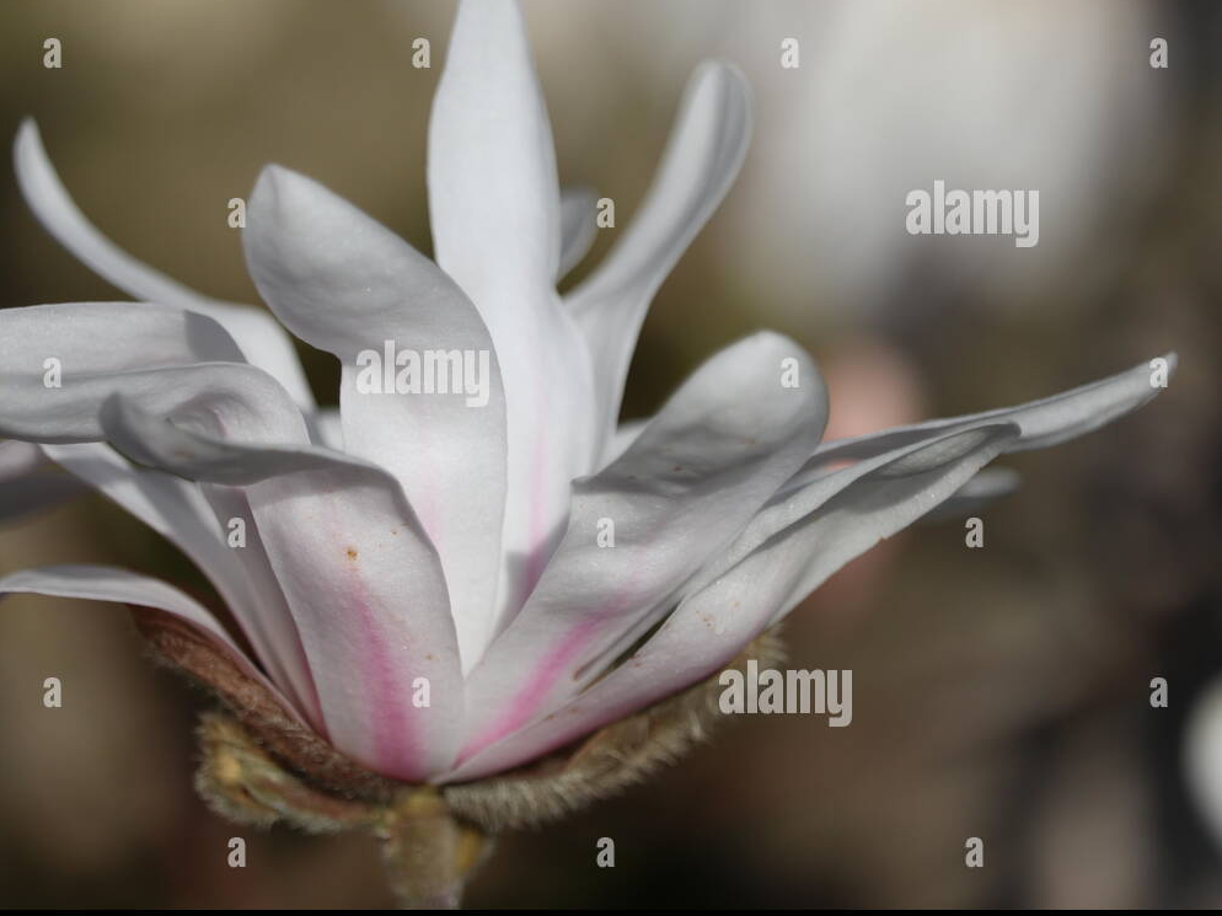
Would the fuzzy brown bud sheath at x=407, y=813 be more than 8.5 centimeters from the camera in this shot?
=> yes
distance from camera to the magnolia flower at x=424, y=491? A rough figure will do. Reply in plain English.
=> In this image, the depth of the magnolia flower at x=424, y=491 is roughly 14 centimeters.
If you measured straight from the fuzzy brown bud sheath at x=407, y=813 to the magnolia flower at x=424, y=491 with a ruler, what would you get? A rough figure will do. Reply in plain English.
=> The real-world distance between the fuzzy brown bud sheath at x=407, y=813 and the magnolia flower at x=424, y=491 is approximately 2 centimeters.
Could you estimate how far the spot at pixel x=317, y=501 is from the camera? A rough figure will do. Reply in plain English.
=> The spot at pixel x=317, y=501 lies at roughly 13 centimeters from the camera.
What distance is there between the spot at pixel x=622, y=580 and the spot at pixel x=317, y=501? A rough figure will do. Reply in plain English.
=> Measured in 3D, the distance from the spot at pixel x=622, y=580 to the spot at pixel x=317, y=501 is 2 centimeters.
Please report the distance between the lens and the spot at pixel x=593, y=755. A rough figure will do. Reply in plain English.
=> In camera coordinates, the spot at pixel x=593, y=755 has a depth of 14 centimeters.
